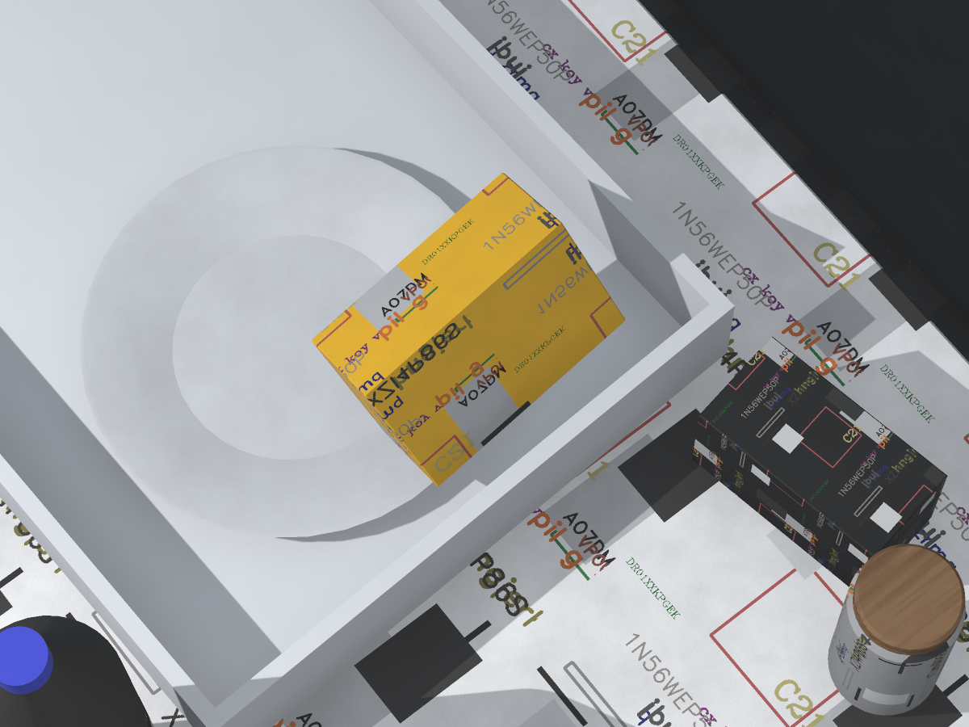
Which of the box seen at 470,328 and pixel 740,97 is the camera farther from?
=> Pixel 740,97
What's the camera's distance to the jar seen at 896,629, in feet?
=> Roughly 5.2 feet
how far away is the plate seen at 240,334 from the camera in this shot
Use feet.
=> Roughly 5.9 feet
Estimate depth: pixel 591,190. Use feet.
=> Roughly 5.8 feet
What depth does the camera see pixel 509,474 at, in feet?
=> Roughly 5.6 feet
